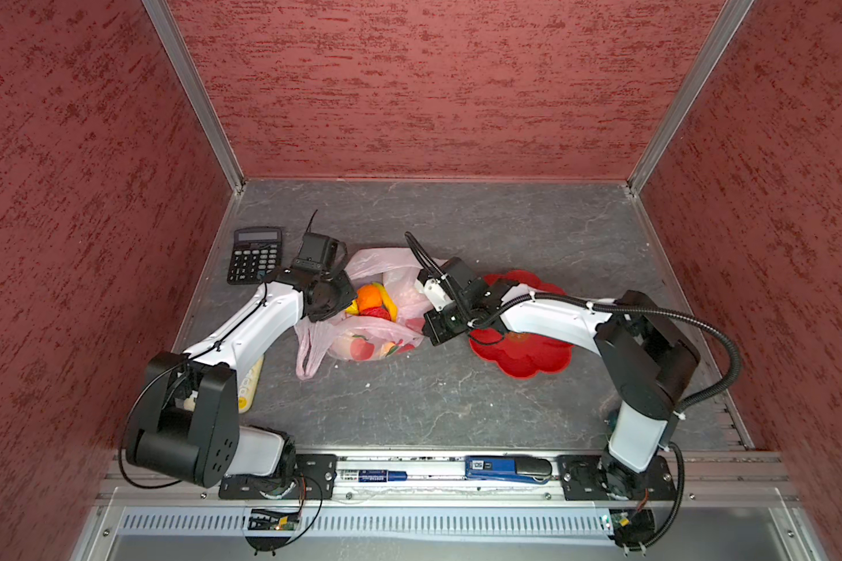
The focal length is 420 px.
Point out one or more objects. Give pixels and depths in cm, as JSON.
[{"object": "perforated metal front rail", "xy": [317, 522], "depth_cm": 71.6}]
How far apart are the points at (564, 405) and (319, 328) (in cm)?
51.7
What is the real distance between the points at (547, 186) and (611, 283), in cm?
34.7
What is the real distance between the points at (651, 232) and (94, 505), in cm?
140.1
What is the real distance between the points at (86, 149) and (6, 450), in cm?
45.6
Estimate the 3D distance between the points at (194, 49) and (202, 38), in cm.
3.7
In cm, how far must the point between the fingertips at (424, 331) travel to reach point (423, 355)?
5.4
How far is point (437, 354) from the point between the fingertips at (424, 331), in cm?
6.0
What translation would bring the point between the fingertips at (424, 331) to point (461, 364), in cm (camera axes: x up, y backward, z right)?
-7.0, 0.2, 7.8
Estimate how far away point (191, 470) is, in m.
0.42
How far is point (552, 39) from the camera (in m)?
0.93
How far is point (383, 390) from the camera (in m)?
0.86
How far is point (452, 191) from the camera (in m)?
1.22
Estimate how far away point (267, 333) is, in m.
0.54
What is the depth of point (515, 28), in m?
0.91
